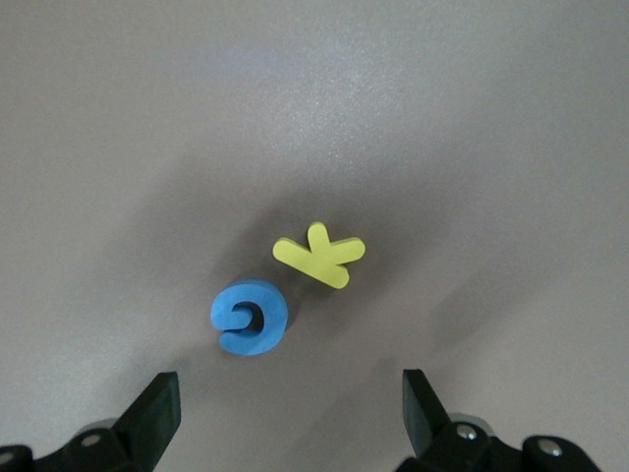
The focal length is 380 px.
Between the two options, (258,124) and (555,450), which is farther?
(258,124)

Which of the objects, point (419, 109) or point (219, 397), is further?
point (219, 397)

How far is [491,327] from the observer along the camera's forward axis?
165mm

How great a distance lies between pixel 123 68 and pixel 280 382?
0.146m

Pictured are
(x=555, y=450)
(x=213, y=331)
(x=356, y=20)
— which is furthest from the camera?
(x=213, y=331)

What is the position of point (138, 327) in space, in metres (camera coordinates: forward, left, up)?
(0.165, 0.078, -0.040)

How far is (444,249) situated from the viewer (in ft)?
0.523

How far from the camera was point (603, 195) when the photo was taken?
0.511ft

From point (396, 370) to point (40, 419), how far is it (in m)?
0.164

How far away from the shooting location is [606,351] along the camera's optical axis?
0.167 meters

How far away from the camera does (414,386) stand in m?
0.131

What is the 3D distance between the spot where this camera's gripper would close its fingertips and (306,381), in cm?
0.9

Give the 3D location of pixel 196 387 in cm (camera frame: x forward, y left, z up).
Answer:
(17.0, 5.4, -6.8)

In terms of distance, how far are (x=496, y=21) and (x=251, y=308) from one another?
0.151 m

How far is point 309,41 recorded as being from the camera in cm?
14.7

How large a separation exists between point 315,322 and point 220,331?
0.137ft

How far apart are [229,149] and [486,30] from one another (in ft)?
0.362

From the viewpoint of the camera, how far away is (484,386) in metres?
0.169

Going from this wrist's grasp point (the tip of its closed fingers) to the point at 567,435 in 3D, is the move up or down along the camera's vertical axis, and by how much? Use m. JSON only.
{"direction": "down", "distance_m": 0.031}

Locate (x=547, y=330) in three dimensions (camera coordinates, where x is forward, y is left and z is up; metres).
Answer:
(0.165, -0.101, -0.041)

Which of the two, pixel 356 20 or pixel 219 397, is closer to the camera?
pixel 356 20

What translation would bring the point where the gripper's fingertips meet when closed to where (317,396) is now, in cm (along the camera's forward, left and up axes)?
(0.7, -1.1, -1.2)

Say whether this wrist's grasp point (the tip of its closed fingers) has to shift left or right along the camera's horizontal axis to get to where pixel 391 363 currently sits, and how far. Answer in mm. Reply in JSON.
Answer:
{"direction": "right", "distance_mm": 44}

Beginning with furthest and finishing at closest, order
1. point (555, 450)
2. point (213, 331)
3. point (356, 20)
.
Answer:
point (213, 331) → point (356, 20) → point (555, 450)

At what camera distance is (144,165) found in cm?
15.4

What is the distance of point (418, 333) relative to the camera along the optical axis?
0.165 m
